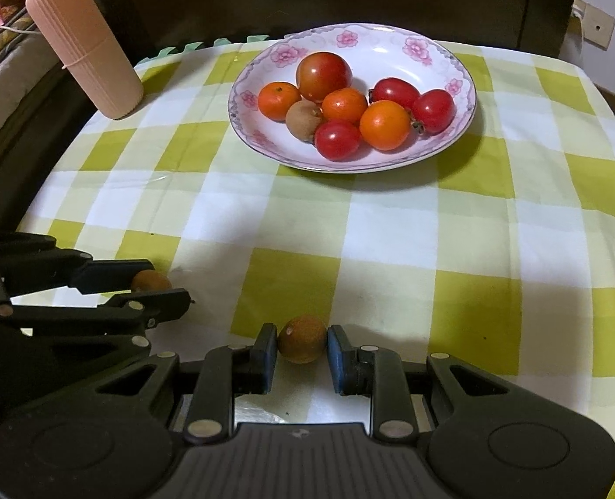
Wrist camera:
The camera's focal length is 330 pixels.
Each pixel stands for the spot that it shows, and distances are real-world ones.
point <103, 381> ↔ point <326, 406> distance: 4.7 inches
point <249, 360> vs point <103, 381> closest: point <103, 381>
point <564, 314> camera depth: 5.8 inches
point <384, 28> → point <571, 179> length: 7.9 inches
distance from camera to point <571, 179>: 7.0 inches
